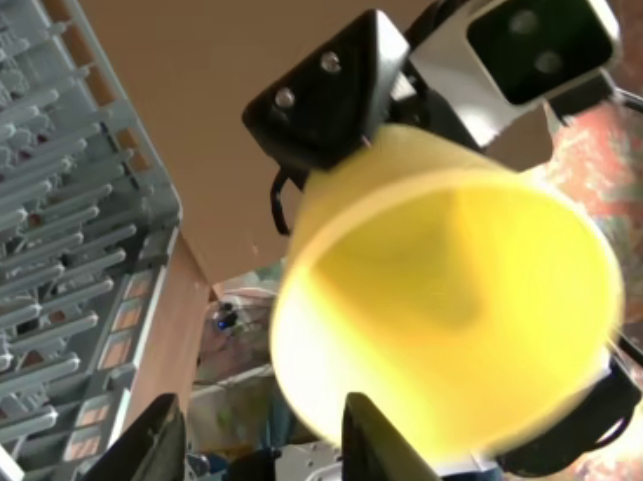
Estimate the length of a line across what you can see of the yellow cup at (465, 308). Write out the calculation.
Real span ≈ 7.6 cm
Opposite edges: (287, 262), (604, 345)
Apparent span = sqrt((604 - 287)^2 + (345 - 262)^2) = 328 px
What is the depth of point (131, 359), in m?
0.48
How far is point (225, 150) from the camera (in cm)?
97.6
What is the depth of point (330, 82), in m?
0.20
